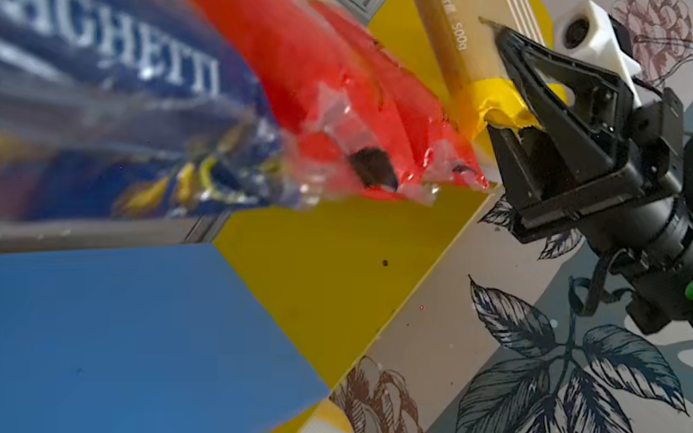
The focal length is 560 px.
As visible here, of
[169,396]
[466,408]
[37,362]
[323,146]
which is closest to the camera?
[323,146]

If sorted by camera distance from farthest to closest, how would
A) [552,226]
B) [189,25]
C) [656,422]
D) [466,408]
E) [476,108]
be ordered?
[466,408]
[656,422]
[552,226]
[476,108]
[189,25]

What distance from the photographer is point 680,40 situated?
0.59 m

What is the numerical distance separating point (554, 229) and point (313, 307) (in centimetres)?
32.8

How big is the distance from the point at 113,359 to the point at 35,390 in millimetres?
60

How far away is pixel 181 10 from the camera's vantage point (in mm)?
89

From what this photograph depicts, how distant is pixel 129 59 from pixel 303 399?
0.50m

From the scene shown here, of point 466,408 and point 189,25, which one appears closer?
point 189,25

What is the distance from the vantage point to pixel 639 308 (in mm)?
331

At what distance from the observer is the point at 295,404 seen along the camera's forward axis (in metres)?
0.53

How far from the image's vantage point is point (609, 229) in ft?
0.95

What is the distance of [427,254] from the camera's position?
0.53 meters

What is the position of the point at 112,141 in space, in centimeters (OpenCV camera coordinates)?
(-2.9, -0.9, 7.6)

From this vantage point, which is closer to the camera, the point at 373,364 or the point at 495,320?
the point at 495,320

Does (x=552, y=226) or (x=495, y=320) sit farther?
(x=495, y=320)

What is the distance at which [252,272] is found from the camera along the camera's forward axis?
0.62 meters

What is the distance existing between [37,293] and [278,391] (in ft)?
0.67

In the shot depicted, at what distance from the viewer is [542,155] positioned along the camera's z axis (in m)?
0.29

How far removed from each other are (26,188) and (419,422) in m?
0.75

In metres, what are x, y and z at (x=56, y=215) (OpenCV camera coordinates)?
(-0.037, -0.001, 0.080)

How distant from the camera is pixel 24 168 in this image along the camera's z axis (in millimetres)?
71

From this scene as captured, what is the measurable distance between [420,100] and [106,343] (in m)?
0.35

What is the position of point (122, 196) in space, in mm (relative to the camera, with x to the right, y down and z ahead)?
(-30, -3, 85)
